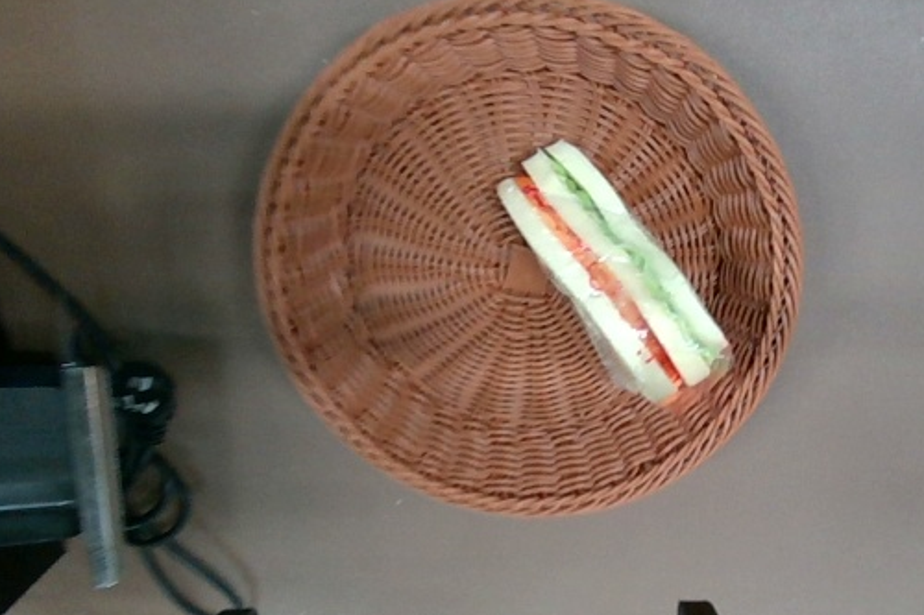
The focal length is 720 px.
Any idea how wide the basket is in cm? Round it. Close to 29 cm.
